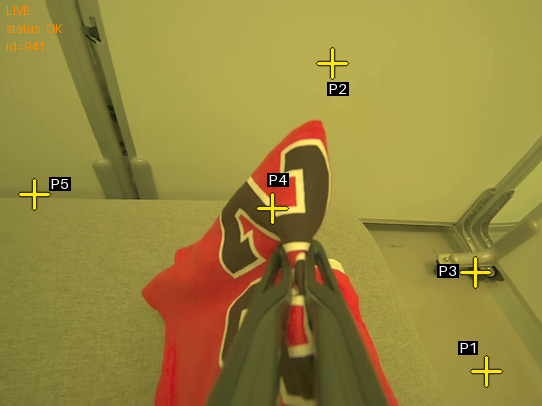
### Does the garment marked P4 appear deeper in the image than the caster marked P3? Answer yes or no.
no

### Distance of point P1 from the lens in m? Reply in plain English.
The depth at point P1 is 0.656 m.

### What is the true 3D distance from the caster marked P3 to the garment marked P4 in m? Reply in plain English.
Taking depth into account, the caster marked P3 and the garment marked P4 are 1.008 m apart.

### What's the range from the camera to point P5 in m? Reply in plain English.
Point P5 is at a depth of 0.655 m.

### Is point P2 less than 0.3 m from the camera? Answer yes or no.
no

